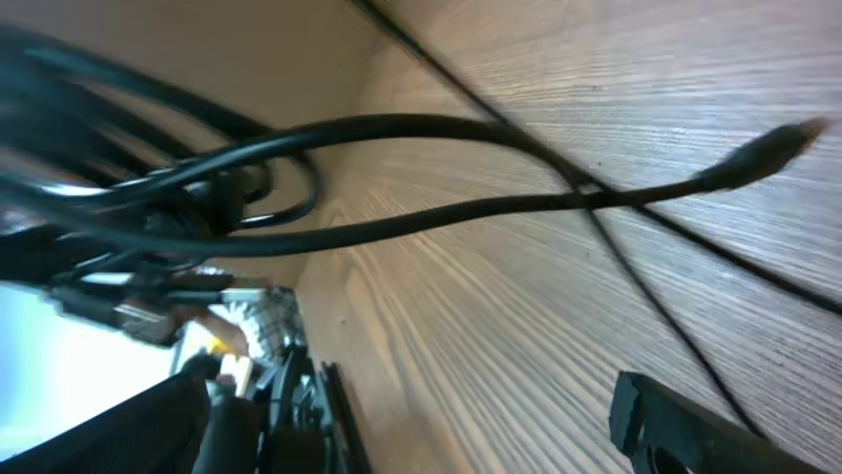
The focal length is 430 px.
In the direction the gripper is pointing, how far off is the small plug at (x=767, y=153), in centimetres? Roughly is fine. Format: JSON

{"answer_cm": 9}

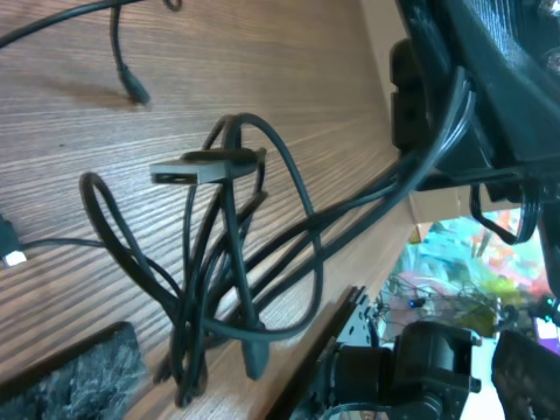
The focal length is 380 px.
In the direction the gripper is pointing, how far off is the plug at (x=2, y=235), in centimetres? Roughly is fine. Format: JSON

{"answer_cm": 10}

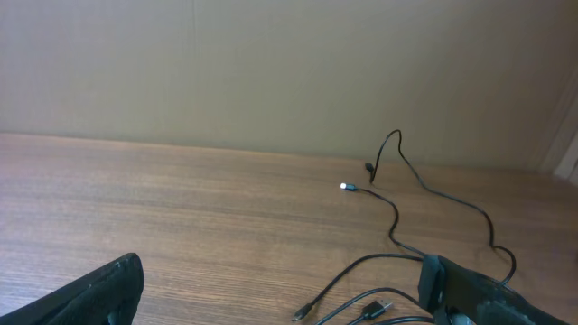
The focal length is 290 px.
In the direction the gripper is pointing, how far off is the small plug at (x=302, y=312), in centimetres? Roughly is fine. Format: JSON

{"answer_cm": 12}

